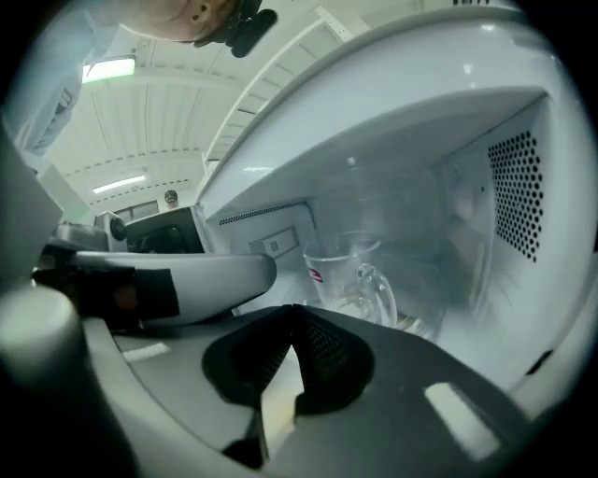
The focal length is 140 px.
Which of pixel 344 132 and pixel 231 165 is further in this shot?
pixel 231 165

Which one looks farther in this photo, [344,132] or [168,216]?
[168,216]

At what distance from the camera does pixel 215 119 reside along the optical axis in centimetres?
183.5

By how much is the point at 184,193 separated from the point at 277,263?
5.124m

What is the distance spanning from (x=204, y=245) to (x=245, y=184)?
5.57 inches

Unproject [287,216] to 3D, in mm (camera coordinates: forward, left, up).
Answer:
(323, 22, 46)

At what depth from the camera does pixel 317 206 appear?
1.159ft

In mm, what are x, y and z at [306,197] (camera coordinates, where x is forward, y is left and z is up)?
(325, -24, 91)

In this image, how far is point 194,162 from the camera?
2.708 m

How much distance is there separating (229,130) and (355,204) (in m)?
1.504

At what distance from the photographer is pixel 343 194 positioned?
0.300 m

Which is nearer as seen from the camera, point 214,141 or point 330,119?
point 330,119

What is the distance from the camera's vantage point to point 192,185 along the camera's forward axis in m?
3.936

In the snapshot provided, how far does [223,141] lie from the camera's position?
1.272 m

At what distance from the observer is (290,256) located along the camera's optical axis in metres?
0.327

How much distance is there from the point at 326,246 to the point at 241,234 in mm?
226

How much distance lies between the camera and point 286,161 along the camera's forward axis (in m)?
0.061

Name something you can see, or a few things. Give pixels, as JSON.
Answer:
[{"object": "clear glass cup", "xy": [350, 276]}]
